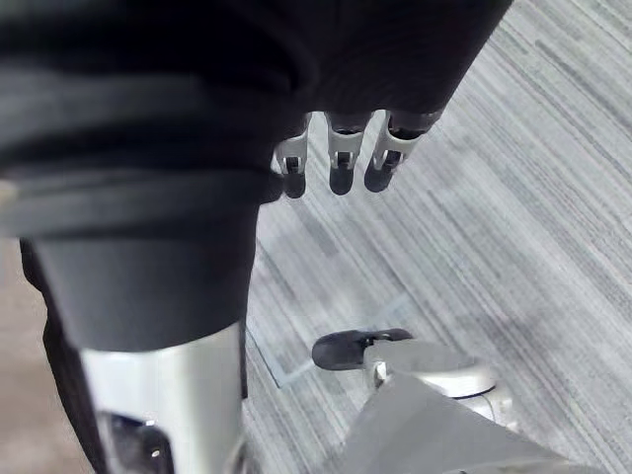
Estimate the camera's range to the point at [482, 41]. 7.4 centimeters.
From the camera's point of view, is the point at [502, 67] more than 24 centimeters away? Yep.
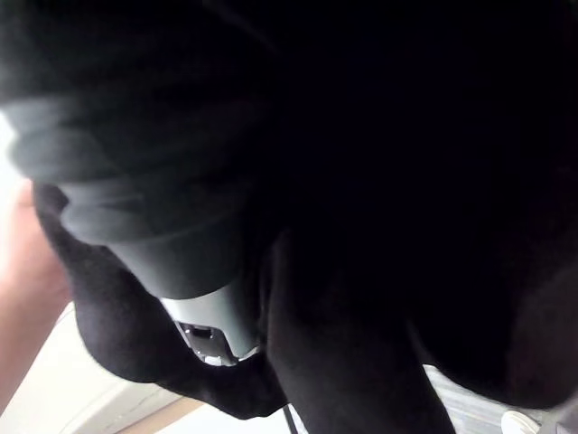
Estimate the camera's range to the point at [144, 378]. 9.7 centimeters.
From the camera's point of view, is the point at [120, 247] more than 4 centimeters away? Yep.
